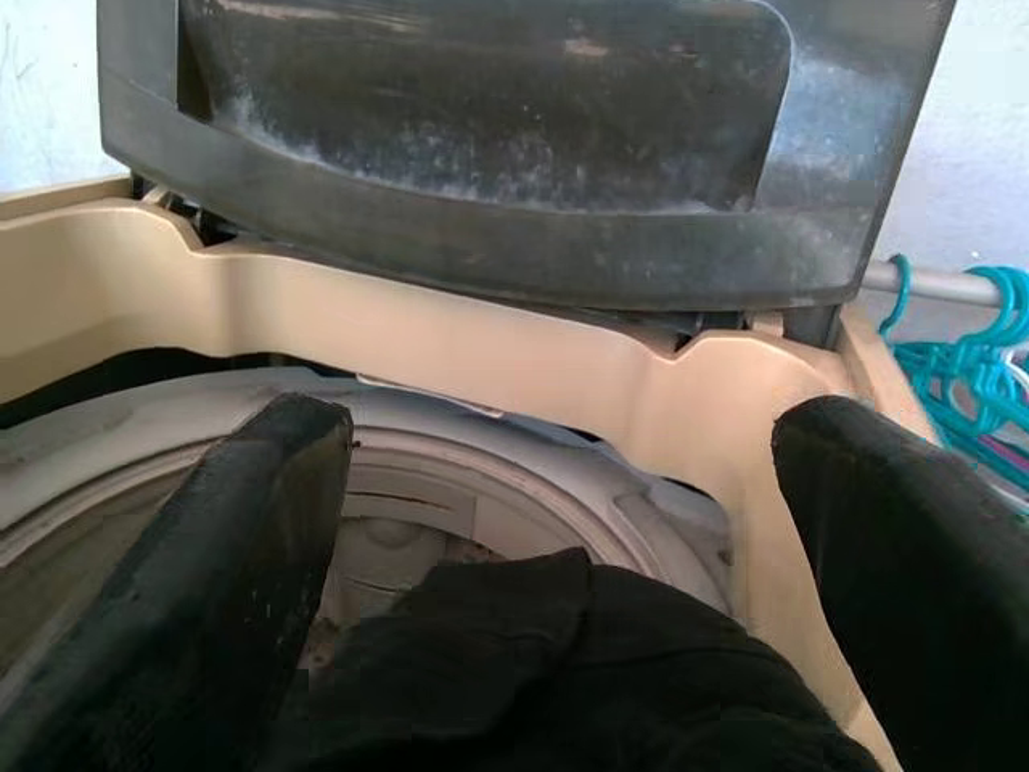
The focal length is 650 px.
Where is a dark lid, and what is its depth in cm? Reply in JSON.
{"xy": [602, 153], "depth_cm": 31.3}
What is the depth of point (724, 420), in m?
0.334
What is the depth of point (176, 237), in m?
0.384
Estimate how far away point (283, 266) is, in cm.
39.1
